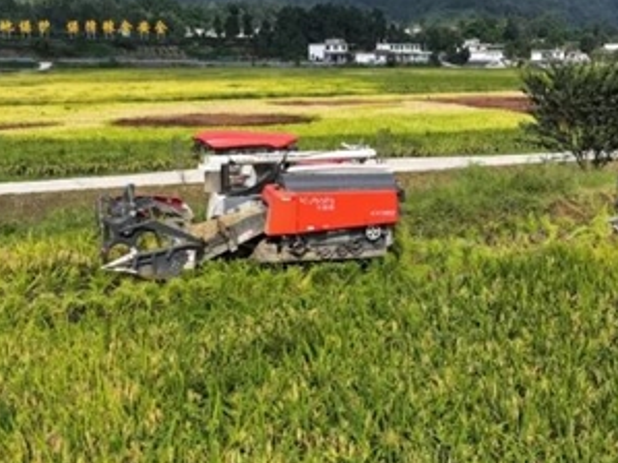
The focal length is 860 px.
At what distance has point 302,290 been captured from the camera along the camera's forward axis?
10762 mm

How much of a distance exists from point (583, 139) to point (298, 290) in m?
12.7

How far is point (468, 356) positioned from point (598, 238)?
572 centimetres

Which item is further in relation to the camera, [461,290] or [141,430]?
[461,290]

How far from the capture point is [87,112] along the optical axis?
142 feet

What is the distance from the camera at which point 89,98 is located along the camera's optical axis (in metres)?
52.0

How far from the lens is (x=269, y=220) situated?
1113 cm

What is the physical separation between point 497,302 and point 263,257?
11.6ft

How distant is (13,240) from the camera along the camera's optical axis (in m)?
14.9

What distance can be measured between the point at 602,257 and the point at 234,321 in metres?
4.67

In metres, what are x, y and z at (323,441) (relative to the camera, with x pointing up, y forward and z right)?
(-1.46, 6.04, 0.11)

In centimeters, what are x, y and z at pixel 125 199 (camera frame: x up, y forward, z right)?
(45, 1235, -252)

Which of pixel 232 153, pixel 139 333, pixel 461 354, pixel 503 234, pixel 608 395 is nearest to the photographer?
pixel 608 395

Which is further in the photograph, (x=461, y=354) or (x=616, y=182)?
(x=616, y=182)

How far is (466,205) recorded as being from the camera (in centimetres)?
1740

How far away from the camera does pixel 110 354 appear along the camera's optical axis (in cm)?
820

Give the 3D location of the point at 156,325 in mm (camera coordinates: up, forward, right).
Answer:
(-1007, 9520, -1616)

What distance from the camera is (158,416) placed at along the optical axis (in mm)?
6637

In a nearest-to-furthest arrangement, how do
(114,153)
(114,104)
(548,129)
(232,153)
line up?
(232,153)
(548,129)
(114,153)
(114,104)

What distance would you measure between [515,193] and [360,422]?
41.6ft

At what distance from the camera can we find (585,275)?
31.8 feet

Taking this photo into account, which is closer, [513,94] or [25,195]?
[25,195]

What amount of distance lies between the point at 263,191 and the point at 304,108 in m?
34.1
